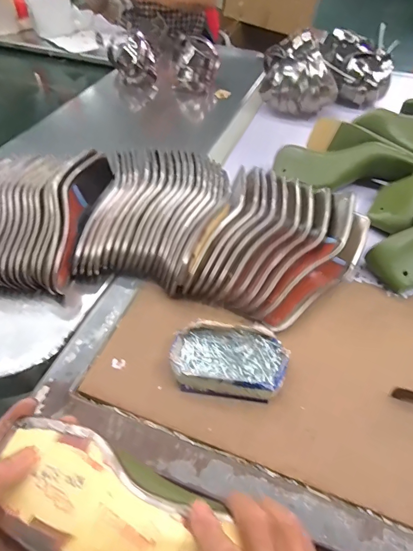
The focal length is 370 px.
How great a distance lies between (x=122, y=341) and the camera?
45.5 centimetres

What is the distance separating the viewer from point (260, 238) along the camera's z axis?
509 millimetres

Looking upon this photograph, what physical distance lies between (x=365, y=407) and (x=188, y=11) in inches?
51.23

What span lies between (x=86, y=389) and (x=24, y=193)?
11.79 inches

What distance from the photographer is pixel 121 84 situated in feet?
3.19

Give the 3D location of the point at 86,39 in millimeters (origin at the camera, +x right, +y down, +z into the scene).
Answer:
(-369, -723, 1140)

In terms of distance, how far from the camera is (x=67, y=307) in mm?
502

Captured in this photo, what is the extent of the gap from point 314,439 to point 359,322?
16.8 cm

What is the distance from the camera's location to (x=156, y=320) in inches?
18.80

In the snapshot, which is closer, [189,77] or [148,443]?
[148,443]

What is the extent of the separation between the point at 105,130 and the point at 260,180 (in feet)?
3.10

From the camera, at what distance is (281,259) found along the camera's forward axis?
49.7 centimetres

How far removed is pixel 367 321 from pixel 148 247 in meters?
0.30

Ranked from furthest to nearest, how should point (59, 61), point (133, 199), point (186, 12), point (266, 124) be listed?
point (186, 12) → point (59, 61) → point (266, 124) → point (133, 199)

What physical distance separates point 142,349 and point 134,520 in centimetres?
21.1

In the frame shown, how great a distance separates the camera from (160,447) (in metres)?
0.38

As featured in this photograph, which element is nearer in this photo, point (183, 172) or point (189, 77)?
point (183, 172)

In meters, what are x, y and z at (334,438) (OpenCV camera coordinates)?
(0.134, 0.171, 0.389)

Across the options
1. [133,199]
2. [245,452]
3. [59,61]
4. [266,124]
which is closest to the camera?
[245,452]

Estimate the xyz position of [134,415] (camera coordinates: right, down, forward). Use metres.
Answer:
(-0.078, 0.152, 0.402)

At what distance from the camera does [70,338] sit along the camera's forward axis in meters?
0.46

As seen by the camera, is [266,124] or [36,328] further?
[266,124]

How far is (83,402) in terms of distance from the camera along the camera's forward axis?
1.356 ft
